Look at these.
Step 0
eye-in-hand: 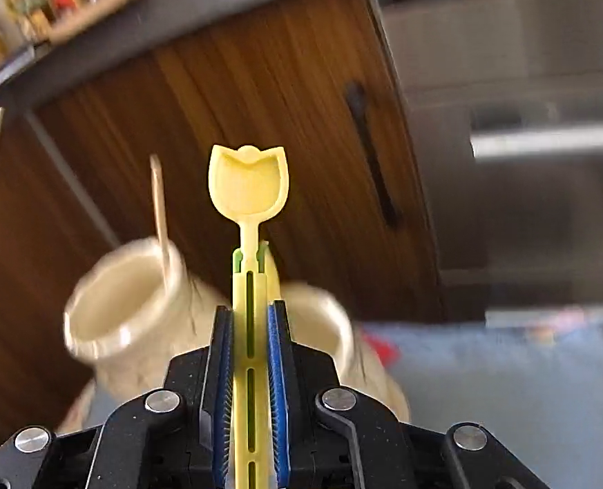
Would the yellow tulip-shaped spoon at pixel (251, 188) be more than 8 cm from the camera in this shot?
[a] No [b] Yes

b

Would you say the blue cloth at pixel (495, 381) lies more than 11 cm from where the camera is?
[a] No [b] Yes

b

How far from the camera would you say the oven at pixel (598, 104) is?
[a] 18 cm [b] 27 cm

b

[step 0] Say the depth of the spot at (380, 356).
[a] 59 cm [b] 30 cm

b

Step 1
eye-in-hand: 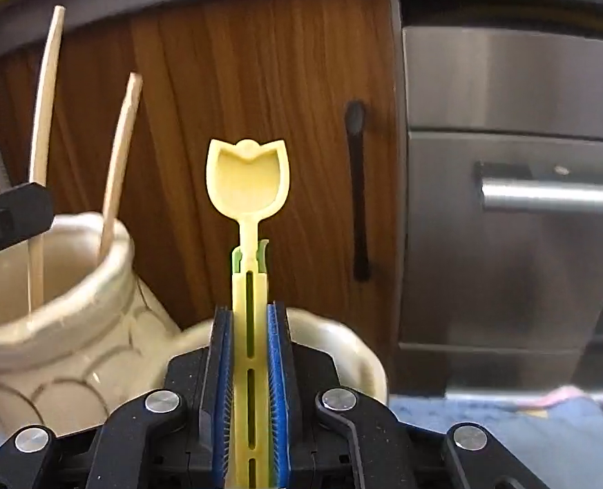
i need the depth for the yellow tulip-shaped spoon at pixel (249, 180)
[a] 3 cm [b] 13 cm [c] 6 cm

b

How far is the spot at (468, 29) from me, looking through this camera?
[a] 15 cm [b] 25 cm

b

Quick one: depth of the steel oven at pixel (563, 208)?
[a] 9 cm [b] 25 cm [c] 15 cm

b

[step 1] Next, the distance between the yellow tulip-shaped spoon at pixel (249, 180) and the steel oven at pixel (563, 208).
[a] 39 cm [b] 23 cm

b

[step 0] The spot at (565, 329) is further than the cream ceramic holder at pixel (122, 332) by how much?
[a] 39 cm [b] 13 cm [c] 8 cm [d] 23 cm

c

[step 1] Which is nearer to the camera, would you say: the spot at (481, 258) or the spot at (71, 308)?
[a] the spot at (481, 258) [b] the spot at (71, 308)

b

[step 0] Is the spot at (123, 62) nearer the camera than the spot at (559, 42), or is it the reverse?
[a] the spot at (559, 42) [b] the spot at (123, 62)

a

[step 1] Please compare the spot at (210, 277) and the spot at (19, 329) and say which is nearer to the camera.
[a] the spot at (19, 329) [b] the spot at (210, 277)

a

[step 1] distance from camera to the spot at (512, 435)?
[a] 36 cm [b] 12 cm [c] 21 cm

c

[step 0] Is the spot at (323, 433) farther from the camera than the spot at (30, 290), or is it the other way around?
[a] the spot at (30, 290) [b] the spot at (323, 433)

a

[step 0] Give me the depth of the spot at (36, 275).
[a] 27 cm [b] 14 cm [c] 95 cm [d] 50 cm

d

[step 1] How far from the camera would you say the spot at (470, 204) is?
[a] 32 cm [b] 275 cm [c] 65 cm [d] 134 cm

a

